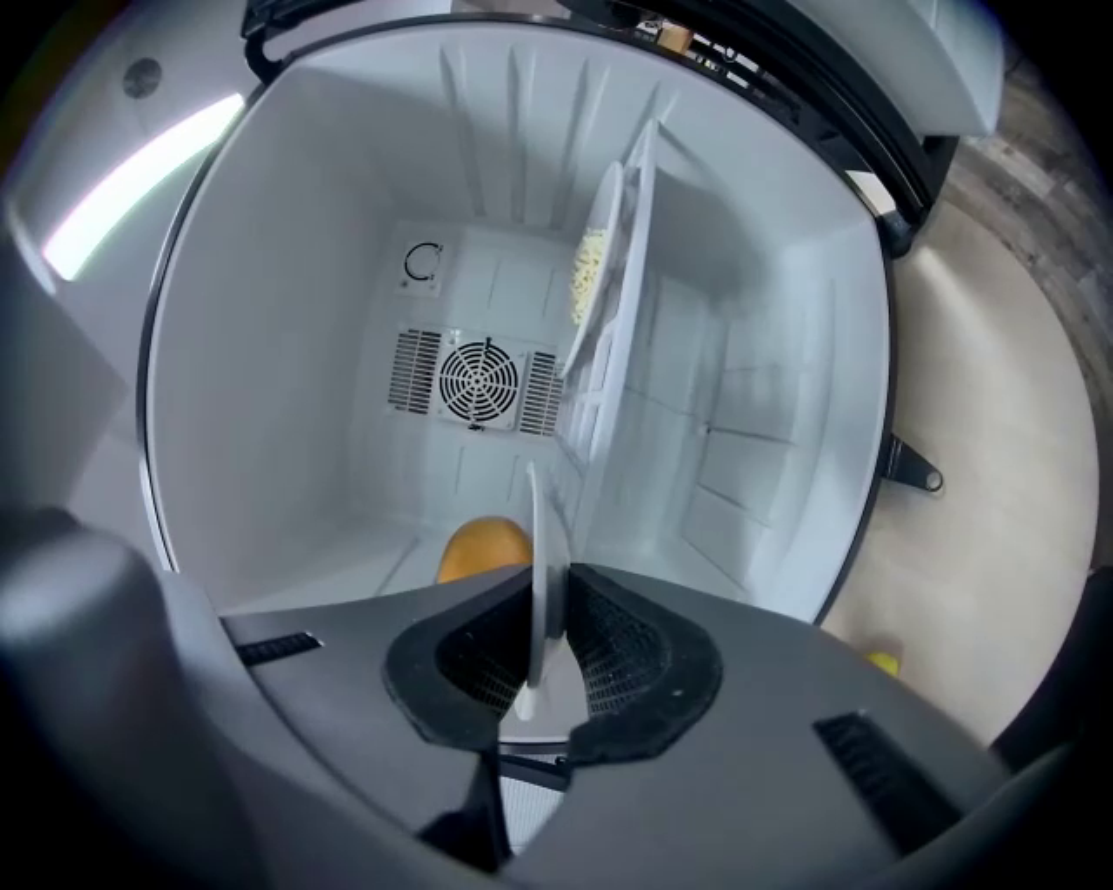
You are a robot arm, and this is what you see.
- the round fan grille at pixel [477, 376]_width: 8 cm
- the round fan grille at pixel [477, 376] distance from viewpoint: 25 cm
